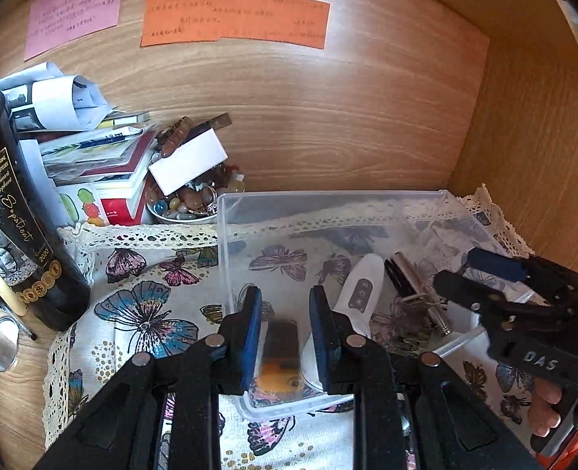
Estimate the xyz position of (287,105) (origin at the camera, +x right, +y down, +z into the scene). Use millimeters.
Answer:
(-1, -155, 267)

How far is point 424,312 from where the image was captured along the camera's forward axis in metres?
0.20

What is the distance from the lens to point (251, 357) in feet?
0.26

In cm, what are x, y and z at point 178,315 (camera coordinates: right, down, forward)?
(-8.8, 6.4, 17.5)

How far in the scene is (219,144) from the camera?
21.0 centimetres

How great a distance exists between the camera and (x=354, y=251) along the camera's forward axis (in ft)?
0.86

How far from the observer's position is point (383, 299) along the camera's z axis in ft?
0.70

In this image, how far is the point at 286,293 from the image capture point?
211mm

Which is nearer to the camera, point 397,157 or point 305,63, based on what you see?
point 305,63

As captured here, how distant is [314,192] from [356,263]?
0.09 m

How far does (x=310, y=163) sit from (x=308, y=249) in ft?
0.44

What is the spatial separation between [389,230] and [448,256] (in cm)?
9.0

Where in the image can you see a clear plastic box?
(327, 205)

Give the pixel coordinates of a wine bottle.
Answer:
(9, 229)

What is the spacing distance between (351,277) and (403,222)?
5.98 inches

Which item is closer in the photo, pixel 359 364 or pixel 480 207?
pixel 359 364

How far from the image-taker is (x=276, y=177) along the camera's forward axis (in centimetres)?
32.7

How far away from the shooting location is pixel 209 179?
0.791 feet

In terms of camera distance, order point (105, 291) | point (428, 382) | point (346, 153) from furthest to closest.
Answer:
point (346, 153), point (105, 291), point (428, 382)

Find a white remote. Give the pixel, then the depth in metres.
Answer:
(362, 289), 0.196 metres
